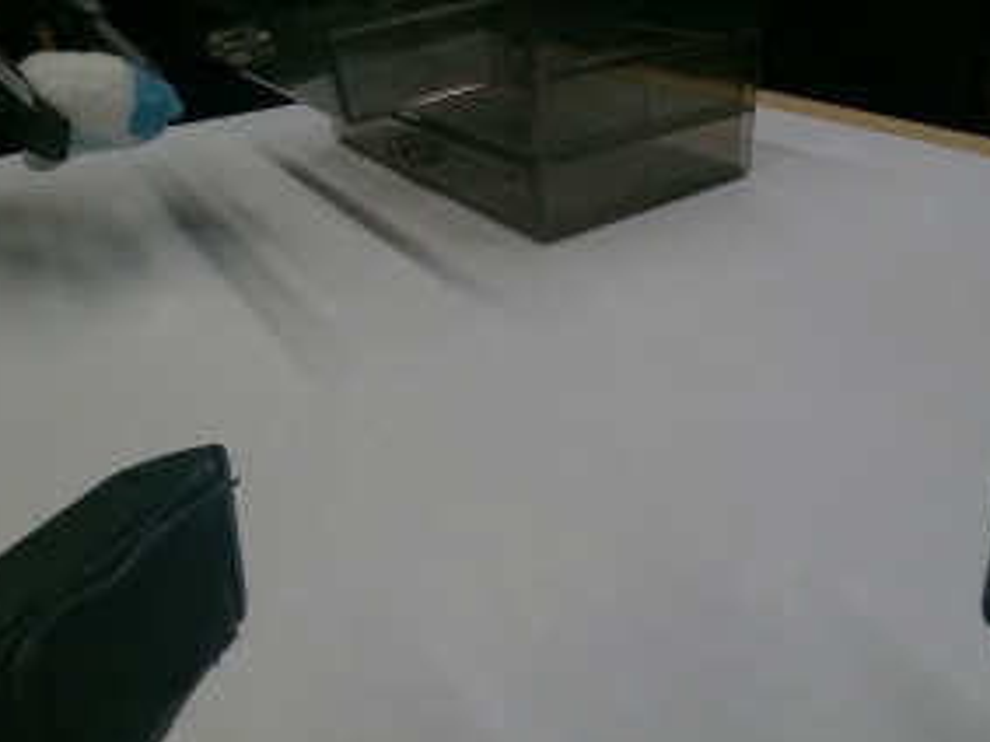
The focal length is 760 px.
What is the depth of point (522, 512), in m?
0.20
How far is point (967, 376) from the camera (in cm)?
23.9
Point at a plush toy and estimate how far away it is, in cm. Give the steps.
Position in the image: (92, 96)
Opposite edges: (101, 54), (101, 148)
Apparent size = 148 - 54 = 94 px
True size ≈ 3.7 cm
Depth = focal length * true size / apparent size = 760 * 3.7 / 94 = 29.9 cm
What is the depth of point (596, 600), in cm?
17.4
